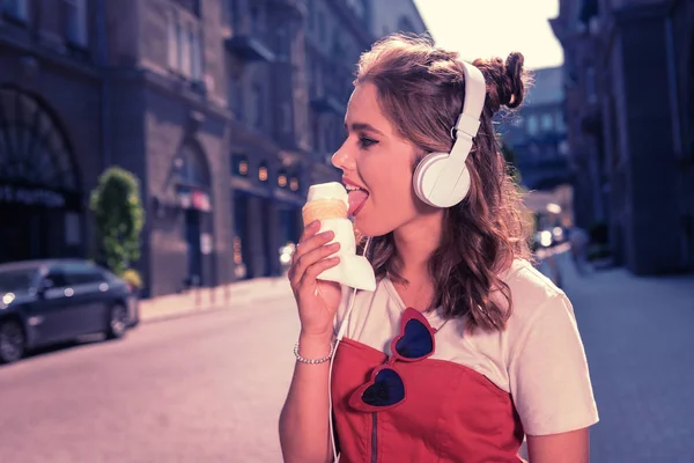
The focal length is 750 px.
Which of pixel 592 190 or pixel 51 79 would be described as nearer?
pixel 51 79

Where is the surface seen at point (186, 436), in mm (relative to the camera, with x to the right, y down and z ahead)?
(-1335, 1711, 6230)

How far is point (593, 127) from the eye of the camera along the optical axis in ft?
127

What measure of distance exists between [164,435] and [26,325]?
20.5ft

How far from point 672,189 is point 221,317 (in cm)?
1524

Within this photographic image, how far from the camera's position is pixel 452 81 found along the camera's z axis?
210cm

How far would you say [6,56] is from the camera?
19.3 m

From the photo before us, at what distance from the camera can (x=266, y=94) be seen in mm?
39406

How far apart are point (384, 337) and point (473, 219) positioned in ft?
1.42

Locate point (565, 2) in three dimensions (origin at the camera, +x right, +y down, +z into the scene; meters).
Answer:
(16.53, -17.32, 56.69)

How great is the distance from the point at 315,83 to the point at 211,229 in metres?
19.3

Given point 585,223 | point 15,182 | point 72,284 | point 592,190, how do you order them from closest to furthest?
point 72,284, point 15,182, point 592,190, point 585,223

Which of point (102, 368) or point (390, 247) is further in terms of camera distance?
point (102, 368)

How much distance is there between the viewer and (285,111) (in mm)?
40125

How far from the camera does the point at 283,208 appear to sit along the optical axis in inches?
1703

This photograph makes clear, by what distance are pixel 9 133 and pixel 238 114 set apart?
1656cm

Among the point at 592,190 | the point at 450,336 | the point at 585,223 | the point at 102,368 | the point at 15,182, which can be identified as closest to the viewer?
the point at 450,336

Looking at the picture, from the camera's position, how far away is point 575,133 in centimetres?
5688

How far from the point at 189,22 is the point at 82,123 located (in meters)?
7.79

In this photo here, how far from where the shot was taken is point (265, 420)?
6727mm

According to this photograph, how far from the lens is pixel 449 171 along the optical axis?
2.05m

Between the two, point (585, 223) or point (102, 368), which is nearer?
point (102, 368)

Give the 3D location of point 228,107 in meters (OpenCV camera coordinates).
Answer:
(-5.40, -5.66, 34.03)
